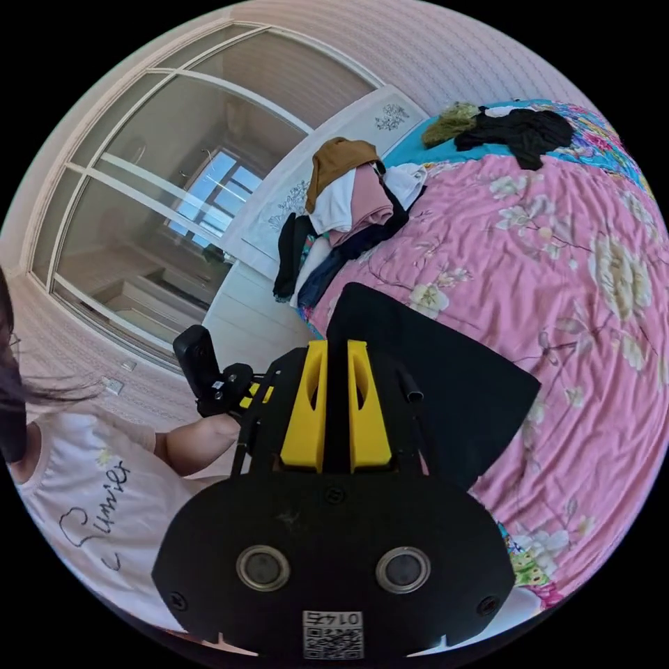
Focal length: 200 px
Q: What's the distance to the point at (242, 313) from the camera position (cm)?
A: About 150 centimetres.
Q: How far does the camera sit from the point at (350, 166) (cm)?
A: About 51 centimetres.
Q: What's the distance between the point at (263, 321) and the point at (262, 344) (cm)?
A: About 23 centimetres.
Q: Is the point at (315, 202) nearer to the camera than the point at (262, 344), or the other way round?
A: The point at (315, 202).
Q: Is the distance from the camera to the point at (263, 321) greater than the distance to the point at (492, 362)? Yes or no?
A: Yes.
